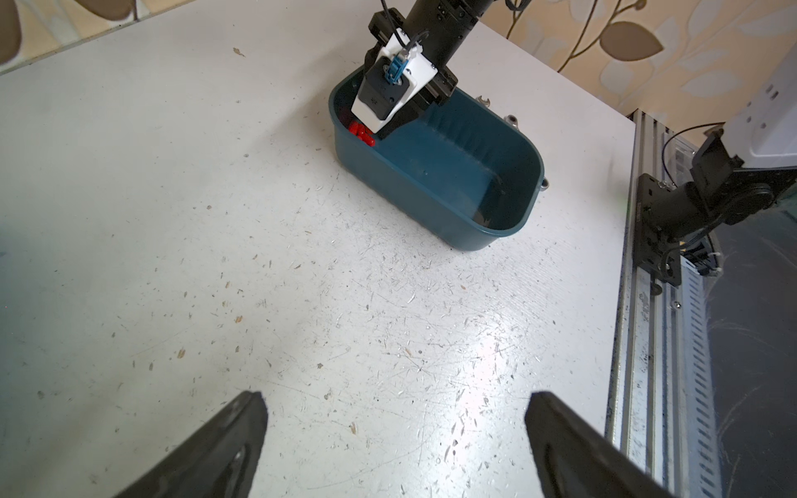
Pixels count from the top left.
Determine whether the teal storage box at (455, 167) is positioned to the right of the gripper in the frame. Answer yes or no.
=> yes
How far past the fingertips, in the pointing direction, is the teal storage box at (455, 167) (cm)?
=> 32.6 cm
